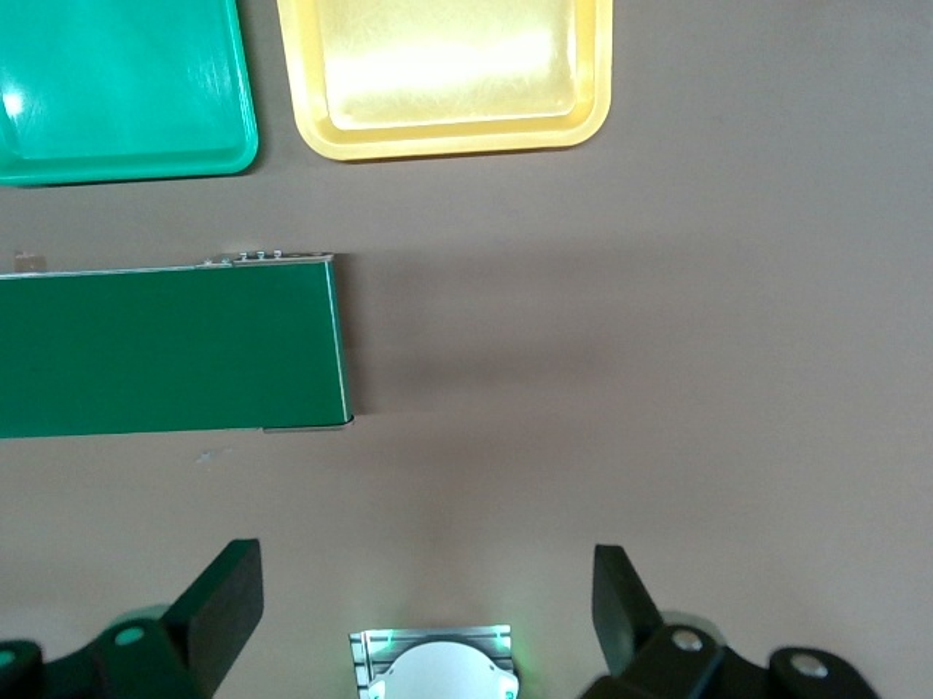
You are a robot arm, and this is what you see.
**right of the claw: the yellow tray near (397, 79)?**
no

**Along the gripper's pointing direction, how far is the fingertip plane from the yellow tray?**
353mm

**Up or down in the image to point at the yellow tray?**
up

